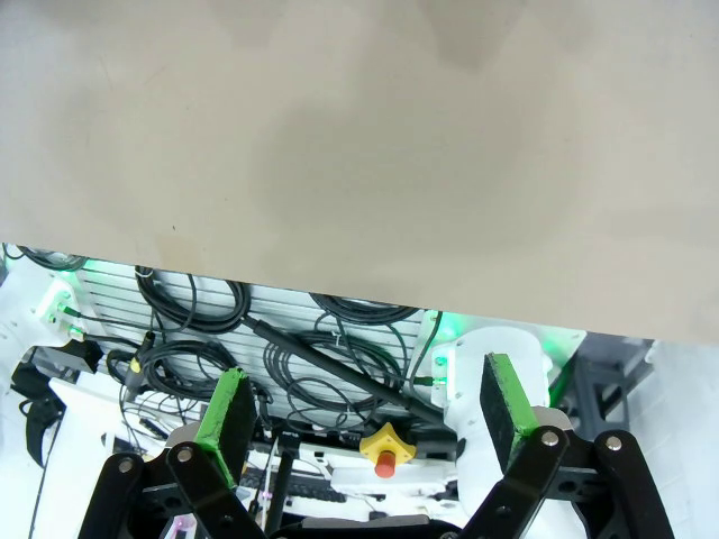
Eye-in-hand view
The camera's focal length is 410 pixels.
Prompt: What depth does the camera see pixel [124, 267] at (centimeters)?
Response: 57.7 cm.

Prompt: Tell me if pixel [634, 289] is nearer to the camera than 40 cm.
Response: Yep.

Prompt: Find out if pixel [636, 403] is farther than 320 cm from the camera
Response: Nope.

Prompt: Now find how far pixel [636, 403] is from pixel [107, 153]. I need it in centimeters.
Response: 211.1 cm.

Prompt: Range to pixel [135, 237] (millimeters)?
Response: 327 mm.

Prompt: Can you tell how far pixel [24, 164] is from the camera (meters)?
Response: 0.281 m.

